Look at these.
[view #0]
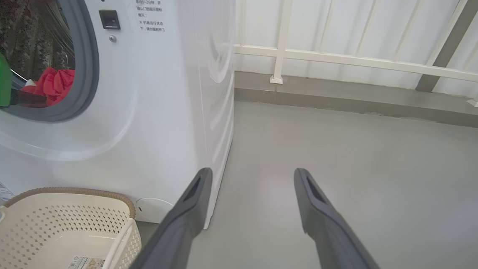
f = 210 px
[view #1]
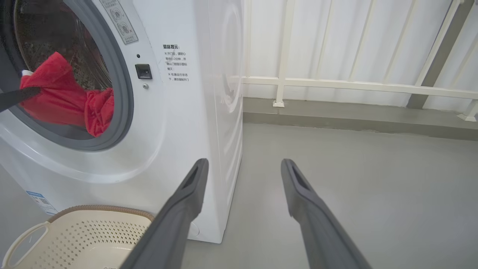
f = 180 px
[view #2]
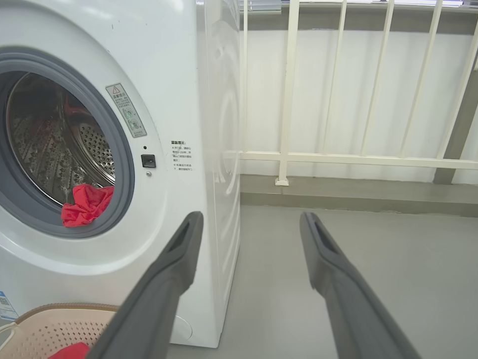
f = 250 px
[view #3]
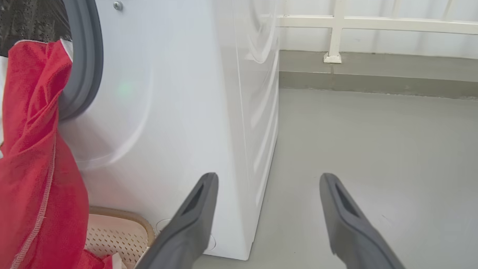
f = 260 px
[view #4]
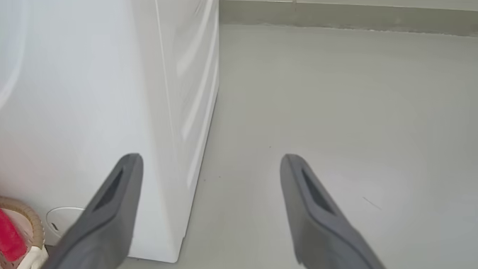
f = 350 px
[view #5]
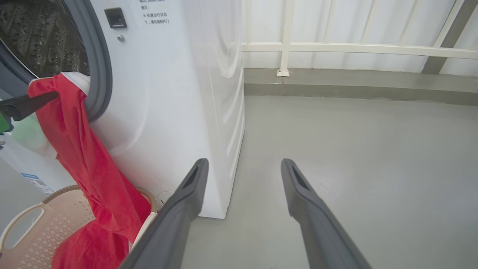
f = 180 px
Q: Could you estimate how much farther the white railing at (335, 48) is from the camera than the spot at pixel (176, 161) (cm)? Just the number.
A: 55.9
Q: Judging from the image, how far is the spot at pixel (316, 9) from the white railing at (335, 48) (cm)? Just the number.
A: 19.9
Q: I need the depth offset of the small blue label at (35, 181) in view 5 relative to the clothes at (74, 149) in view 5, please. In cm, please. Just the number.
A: 15.1
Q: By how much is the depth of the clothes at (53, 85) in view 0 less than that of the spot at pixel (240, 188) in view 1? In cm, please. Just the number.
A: 30.3
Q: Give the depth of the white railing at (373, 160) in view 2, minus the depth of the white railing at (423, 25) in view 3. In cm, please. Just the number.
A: 27.5
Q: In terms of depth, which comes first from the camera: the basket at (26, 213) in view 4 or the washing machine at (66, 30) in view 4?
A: washing machine
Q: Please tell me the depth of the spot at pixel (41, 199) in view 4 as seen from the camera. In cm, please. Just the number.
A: 36.2
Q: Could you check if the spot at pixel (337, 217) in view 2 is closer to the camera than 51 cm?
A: Nope.
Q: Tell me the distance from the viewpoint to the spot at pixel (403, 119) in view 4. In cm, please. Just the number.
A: 66.8
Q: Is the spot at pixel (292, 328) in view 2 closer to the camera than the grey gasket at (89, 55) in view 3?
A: Nope.
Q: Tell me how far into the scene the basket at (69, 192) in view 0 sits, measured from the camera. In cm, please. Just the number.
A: 42.8
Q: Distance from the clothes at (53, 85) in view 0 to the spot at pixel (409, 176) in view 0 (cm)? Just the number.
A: 90.3
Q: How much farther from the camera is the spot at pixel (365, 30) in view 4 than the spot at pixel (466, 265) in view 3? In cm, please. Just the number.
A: 56.2
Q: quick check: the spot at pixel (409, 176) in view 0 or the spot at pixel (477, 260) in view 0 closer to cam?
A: spot at pixel (477, 260) in view 0
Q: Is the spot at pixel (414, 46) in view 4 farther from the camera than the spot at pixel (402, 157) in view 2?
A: Nope.
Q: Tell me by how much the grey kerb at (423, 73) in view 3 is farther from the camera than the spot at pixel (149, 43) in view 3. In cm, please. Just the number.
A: 62.7
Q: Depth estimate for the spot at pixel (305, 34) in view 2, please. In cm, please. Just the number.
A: 105.9
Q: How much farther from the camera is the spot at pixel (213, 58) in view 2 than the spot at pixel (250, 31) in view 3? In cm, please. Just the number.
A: 5.1
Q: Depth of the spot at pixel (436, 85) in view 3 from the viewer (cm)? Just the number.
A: 83.6
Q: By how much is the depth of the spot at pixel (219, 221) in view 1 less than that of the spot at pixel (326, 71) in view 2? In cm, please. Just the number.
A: 67.2
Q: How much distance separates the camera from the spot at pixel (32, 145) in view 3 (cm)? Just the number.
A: 30.6
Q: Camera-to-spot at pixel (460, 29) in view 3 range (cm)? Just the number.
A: 85.2
